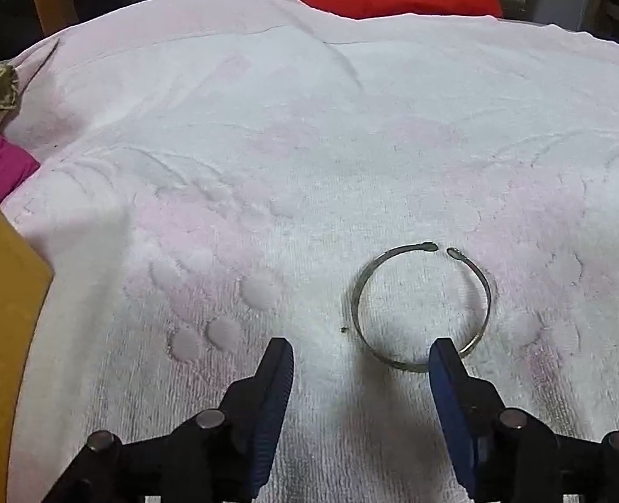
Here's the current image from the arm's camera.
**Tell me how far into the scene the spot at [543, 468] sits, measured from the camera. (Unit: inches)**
2.2

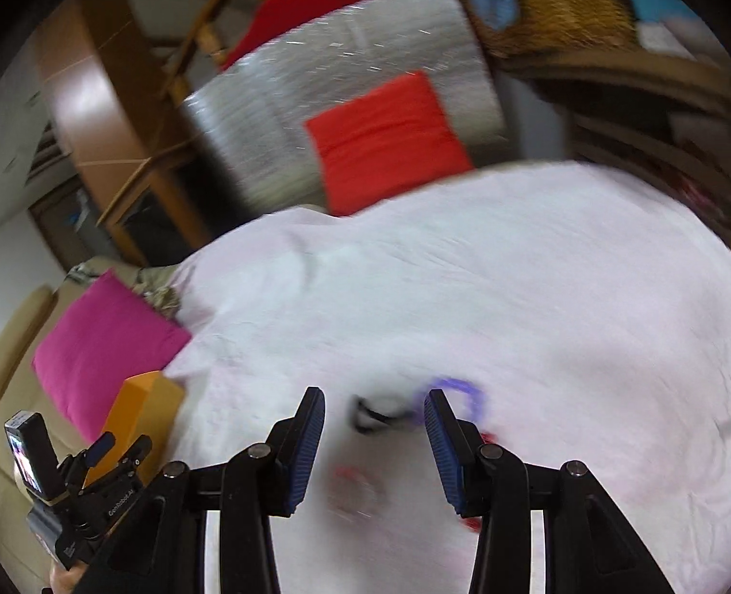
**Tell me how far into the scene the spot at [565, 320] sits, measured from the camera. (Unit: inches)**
8.9

